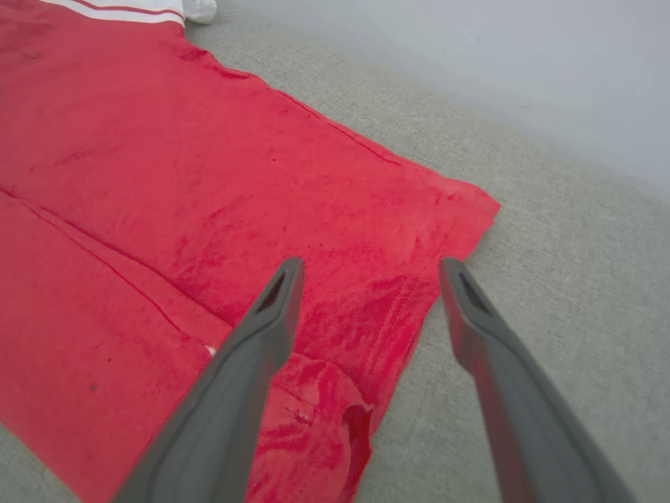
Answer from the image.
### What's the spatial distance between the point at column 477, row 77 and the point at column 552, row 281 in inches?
Just about 12.8 inches.

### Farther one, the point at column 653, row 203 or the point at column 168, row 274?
The point at column 653, row 203, it's more distant.

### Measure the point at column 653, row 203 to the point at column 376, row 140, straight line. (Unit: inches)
~8.9 inches

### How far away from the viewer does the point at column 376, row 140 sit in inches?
Maybe 9.5 inches.

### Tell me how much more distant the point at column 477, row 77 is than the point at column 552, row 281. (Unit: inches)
It's 8.5 inches deeper.

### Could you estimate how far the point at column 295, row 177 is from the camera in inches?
Close to 8.6 inches.

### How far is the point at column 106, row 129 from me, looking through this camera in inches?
Looks like 9.1 inches.

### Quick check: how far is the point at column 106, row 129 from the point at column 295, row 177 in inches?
Just about 5.0 inches.

